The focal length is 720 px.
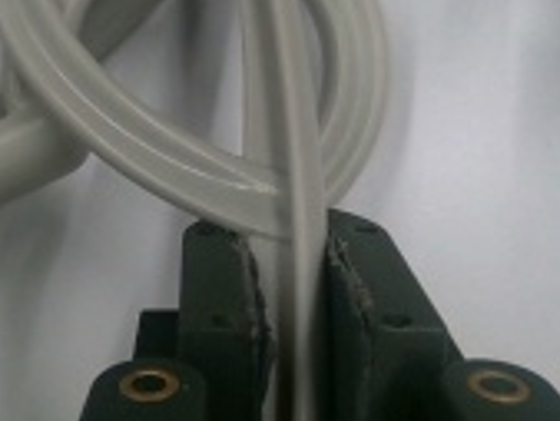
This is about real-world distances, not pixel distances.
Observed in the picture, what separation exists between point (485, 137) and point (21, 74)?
8.7 cm

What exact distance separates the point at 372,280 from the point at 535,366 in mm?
57

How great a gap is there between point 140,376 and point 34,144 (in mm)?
48

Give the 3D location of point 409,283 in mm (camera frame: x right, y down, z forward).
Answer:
(14, 8, 82)

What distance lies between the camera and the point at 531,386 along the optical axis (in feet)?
0.239

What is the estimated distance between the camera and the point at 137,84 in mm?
146

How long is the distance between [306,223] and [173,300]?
5.0cm

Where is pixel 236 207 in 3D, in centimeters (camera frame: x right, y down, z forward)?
(-0.6, 0.0, 8.9)

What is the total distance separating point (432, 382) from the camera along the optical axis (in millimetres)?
74

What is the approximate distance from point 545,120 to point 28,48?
0.097 m

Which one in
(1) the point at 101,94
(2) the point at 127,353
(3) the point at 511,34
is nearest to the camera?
(1) the point at 101,94

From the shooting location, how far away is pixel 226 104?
0.473ft

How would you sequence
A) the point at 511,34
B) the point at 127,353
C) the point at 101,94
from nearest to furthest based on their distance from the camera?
1. the point at 101,94
2. the point at 127,353
3. the point at 511,34

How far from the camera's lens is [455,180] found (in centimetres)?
13.7

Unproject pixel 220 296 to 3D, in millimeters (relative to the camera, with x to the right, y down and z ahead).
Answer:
(-7, 10, 80)

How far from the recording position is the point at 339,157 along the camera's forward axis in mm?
97

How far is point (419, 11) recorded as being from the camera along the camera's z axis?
0.150 metres

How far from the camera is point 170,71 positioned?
14.7 centimetres

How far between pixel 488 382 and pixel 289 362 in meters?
0.024

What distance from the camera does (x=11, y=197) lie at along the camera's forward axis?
0.116m

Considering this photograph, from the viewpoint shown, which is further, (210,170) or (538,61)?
(538,61)

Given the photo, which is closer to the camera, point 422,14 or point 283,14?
point 283,14

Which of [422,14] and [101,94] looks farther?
[422,14]
